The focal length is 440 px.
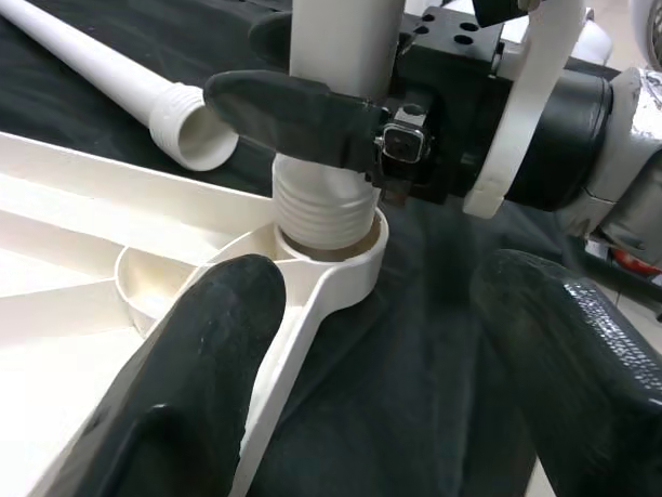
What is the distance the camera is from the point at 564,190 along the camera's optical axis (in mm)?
132

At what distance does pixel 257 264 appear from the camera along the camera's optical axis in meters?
0.090

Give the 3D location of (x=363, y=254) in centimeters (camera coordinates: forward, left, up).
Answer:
(18.2, -1.4, -0.2)

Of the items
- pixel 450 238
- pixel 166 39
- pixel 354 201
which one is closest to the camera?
pixel 354 201

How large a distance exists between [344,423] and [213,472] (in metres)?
0.108

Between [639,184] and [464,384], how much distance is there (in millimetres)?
97

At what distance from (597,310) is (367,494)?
0.370 feet

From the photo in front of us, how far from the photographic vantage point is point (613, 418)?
0.186ft

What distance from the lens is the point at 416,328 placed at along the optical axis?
0.636 feet

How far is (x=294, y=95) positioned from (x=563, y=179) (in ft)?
0.273

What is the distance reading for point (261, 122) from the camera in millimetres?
129

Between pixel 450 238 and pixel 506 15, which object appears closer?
pixel 506 15

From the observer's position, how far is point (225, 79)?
12.6cm

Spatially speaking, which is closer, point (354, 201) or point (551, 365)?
point (551, 365)

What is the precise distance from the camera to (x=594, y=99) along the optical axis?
0.418 ft

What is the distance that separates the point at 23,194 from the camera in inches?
8.96

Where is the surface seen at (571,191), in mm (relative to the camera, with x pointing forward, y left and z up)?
(132, -74, 18)

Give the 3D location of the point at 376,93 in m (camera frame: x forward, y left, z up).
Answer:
(0.128, -0.014, 0.046)

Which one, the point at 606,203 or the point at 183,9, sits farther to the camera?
the point at 183,9

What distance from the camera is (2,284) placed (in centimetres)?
19.2

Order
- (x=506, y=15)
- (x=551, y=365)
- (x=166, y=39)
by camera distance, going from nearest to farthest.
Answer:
(x=551, y=365) → (x=506, y=15) → (x=166, y=39)

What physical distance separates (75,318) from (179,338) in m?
0.134

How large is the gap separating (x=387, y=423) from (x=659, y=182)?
118 millimetres
